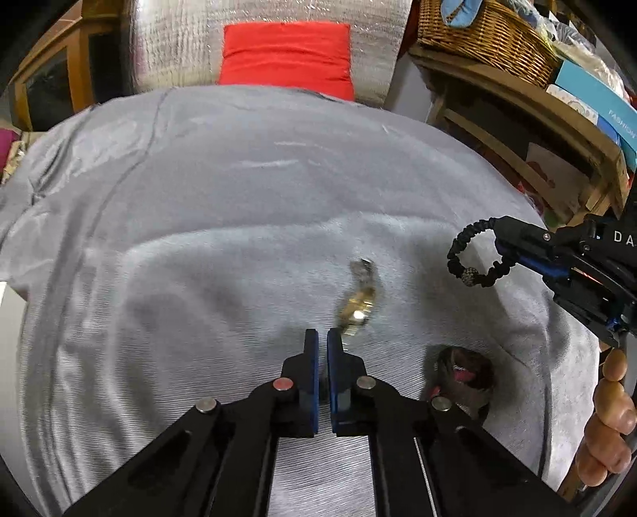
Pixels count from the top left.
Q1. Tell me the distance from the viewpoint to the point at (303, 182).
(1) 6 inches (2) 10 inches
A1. 2

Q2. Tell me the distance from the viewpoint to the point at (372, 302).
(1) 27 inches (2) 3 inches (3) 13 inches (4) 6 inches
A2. 4

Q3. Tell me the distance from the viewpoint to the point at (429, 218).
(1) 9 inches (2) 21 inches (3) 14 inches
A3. 1

